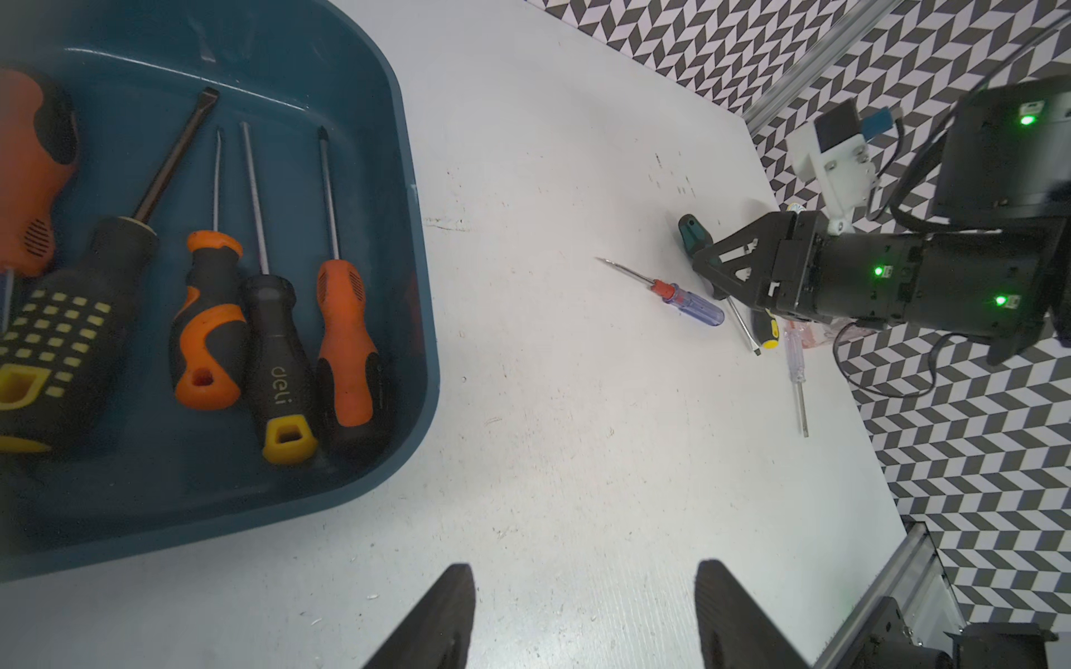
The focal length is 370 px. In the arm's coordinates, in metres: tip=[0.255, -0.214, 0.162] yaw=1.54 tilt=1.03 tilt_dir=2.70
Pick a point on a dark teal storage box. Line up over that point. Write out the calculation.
Dark teal storage box: pixel (165, 479)
Spot straight below the gripper: (415, 554)
Error right in the image: about -0.110 m
Error up in the image: about 0.030 m
Image right, in the arm's axes = (cos(yaw), sin(yaw)) = (cos(1.54), sin(1.54)) = (0.031, 1.000)
Image up, in the arm's axes = (-sin(yaw), cos(yaw)) = (-1.000, 0.031)
Move = error right * image right + error up * image up = -0.110 * (0.031, 1.000) + 0.030 * (-1.000, 0.031) = (-0.033, -0.109) m
Target = tip + move = (0.255, -0.214) + (-0.033, -0.109) = (0.222, -0.323) m
Distance to move = sqrt((-0.033)^2 + (-0.109)^2) = 0.114 m
Lined up to begin with (within 0.02 m)? 0.114 >= 0.02, so no
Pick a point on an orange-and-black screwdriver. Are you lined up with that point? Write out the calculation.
Orange-and-black screwdriver: pixel (210, 330)
Spot straight below the gripper: (415, 554)
Error right in the image: about -0.109 m
Error up in the image: about 0.085 m
Image right, in the arm's axes = (cos(yaw), sin(yaw)) = (cos(1.54), sin(1.54)) = (0.031, 1.000)
Image up, in the arm's axes = (-sin(yaw), cos(yaw)) = (-1.000, 0.031)
Move = error right * image right + error up * image up = -0.109 * (0.031, 1.000) + 0.085 * (-1.000, 0.031) = (-0.088, -0.106) m
Target = tip + move = (0.255, -0.214) + (-0.088, -0.106) = (0.167, -0.320) m
Distance to move = sqrt((-0.088)^2 + (-0.106)^2) = 0.138 m
Lined up (within 0.02 m)? 0.138 >= 0.02, so no
